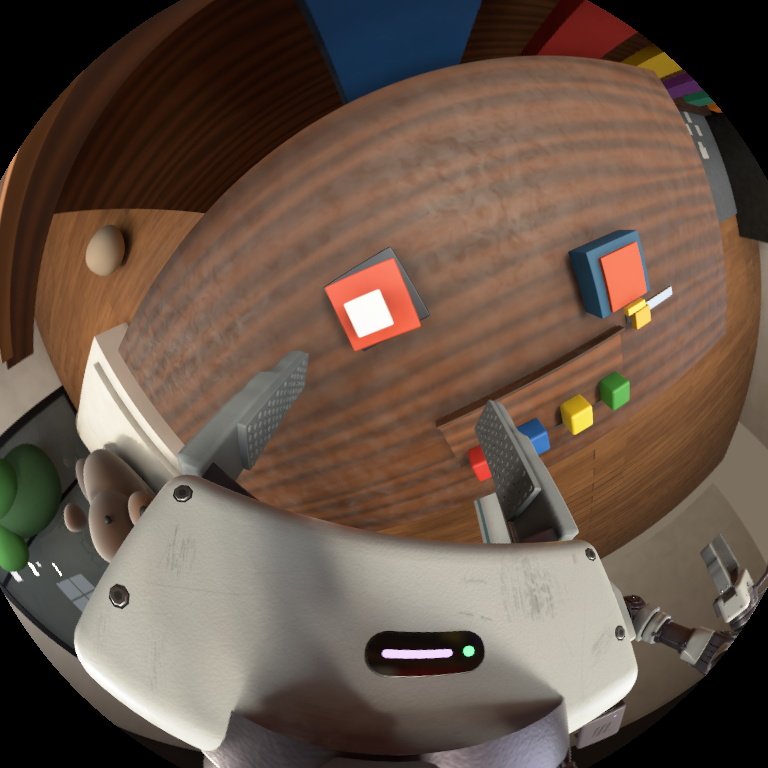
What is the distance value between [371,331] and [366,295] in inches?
1.50

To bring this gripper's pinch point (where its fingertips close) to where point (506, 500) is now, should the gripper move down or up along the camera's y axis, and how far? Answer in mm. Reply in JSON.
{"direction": "down", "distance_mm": 45}

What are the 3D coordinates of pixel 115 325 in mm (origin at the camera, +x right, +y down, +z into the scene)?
(-2110, -460, 1241)

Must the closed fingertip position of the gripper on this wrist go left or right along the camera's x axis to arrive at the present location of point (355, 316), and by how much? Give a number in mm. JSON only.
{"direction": "left", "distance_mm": 37}

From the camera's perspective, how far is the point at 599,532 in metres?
2.145

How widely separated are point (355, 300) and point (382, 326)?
39 millimetres

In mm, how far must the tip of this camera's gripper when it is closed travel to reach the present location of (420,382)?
283

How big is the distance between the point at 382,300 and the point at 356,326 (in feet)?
0.126

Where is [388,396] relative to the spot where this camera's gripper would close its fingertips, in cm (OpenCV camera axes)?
(0.0, 1.5, 29.3)

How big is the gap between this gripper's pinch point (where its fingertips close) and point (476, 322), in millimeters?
281

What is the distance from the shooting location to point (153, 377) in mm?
453

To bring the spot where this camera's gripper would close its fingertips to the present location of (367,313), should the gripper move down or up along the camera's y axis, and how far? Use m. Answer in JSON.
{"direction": "up", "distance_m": 0.077}

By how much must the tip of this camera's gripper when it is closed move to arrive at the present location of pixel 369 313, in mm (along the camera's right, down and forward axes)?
(-22, -77, 114)

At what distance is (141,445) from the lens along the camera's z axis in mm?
1242

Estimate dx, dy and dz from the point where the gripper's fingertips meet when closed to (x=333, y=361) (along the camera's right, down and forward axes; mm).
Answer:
(-89, -42, 269)

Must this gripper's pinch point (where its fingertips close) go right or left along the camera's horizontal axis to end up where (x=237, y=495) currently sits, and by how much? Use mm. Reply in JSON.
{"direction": "left", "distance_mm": 36}

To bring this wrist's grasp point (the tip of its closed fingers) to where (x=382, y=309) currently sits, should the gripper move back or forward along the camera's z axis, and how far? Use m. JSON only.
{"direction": "forward", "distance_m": 0.111}

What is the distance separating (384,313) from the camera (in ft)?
0.850

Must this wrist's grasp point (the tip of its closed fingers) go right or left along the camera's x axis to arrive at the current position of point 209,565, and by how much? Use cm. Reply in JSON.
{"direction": "left", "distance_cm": 3.5}

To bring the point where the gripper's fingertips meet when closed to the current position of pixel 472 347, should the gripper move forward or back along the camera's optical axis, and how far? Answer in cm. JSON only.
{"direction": "forward", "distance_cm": 24.6}
